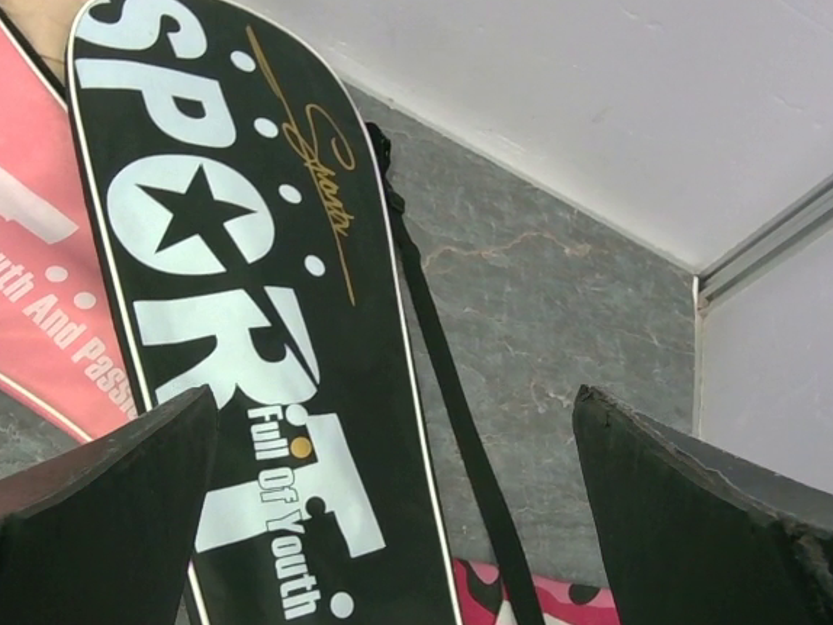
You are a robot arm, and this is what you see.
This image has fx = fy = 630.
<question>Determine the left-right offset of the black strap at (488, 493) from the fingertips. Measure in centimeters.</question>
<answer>Close to 6.2 cm to the right.</answer>
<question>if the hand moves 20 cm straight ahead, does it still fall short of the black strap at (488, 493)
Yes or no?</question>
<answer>no</answer>
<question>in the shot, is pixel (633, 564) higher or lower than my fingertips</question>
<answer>In the shot, pixel (633, 564) appears lower than the fingertips.</answer>
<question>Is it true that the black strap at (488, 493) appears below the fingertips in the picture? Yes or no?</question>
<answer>Yes.</answer>
